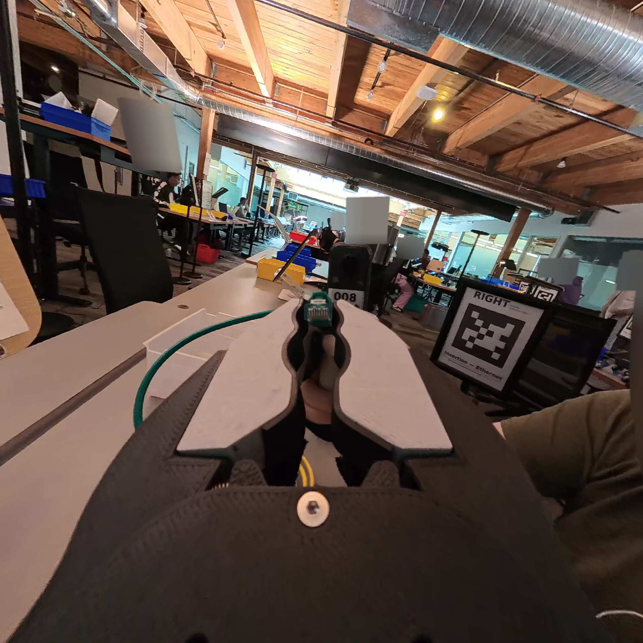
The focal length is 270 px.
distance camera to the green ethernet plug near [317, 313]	0.120 m
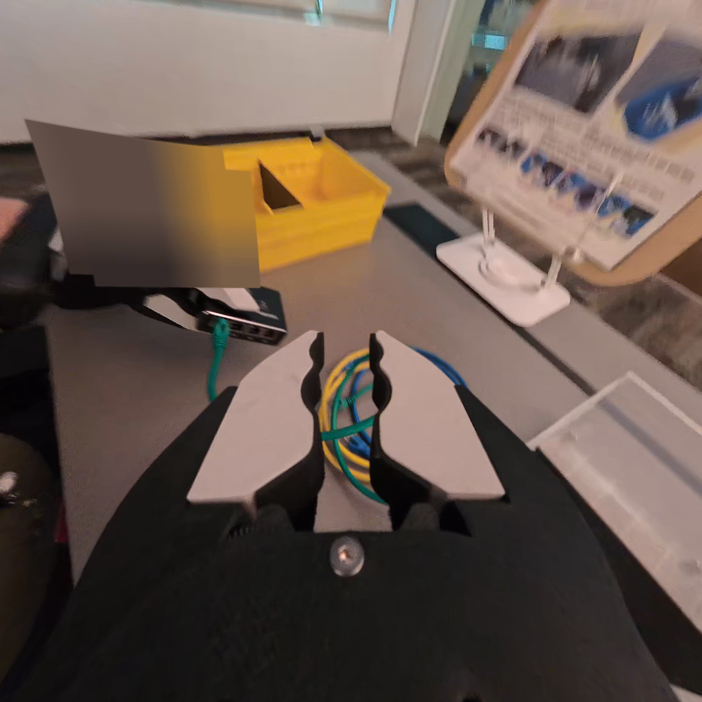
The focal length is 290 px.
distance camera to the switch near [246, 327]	0.282 m
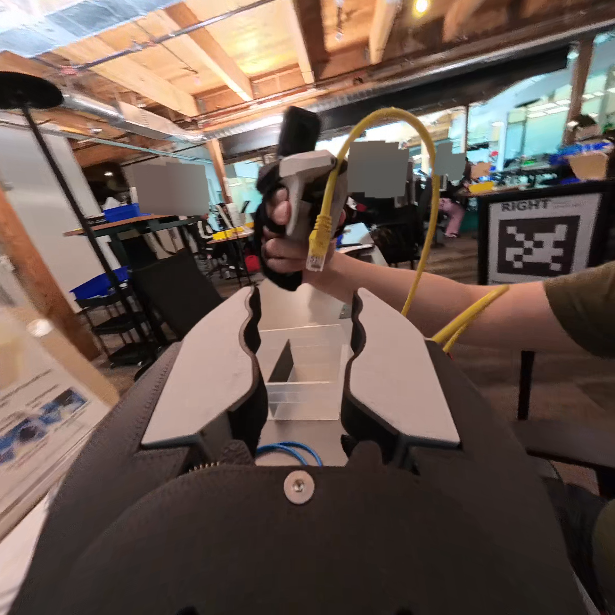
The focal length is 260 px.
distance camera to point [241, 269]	4.806 m
